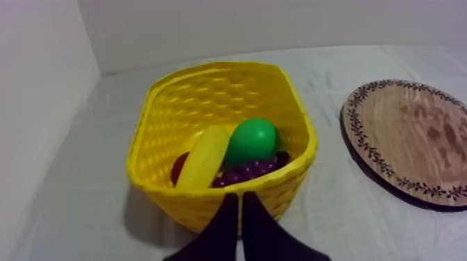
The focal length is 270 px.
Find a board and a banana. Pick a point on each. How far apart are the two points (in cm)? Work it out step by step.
Board: at (417, 142), depth ≈ 33.9 cm
Banana: at (203, 159), depth ≈ 30.7 cm
Difference in the image plane ≈ 31.4 cm
Depth difference = 33.9 - 30.7 = 3.2 cm
Total distance = √(difference in the image plane² + depth difference²) = √(31.4² + 3.2²) = 31.6 cm
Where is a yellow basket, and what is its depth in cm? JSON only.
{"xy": [281, 191], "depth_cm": 23.5}
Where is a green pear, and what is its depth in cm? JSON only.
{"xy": [251, 141], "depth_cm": 32.2}
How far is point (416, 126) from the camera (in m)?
0.368
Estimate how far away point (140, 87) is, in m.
0.592
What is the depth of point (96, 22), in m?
0.570
